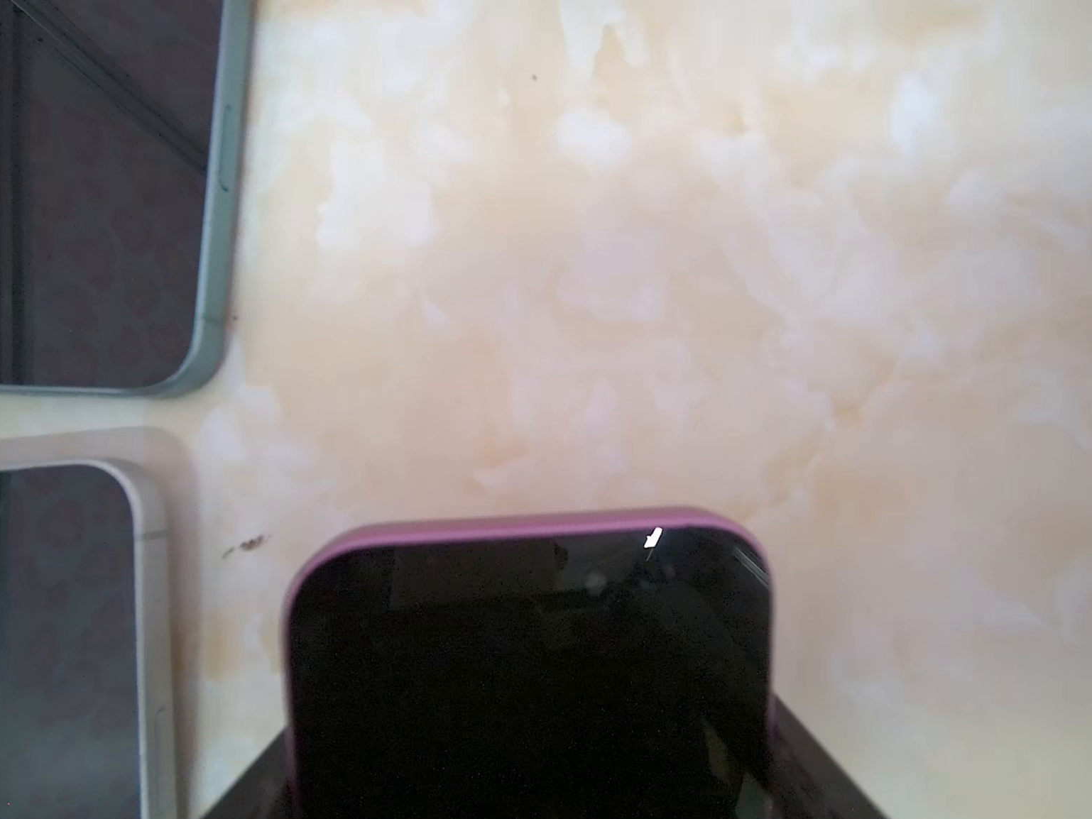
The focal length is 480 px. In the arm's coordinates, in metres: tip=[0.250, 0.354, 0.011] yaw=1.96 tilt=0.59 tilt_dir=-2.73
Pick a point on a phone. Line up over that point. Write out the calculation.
Phone: pixel (51, 122)
Spot straight below the gripper: (532, 690)
Gap right in the image: about -0.102 m
Gap up in the image: about 0.111 m
Image right, in the arm's axes = (cos(yaw), sin(yaw)) = (cos(1.96), sin(1.96)) = (-0.379, 0.925)
Image up, in the arm's axes = (-sin(yaw), cos(yaw)) = (-0.925, -0.379)
Move = gap right * image right + gap up * image up = -0.102 * (-0.379, 0.925) + 0.111 * (-0.925, -0.379) = (-0.064, -0.136) m
Goal = tip + move = (0.250, 0.354) + (-0.064, -0.136) = (0.186, 0.218) m
Length of the move = sqrt((-0.064)^2 + (-0.136)^2) = 0.150 m
Already lined up (within 0.02 m)? 0.150 >= 0.02, so no
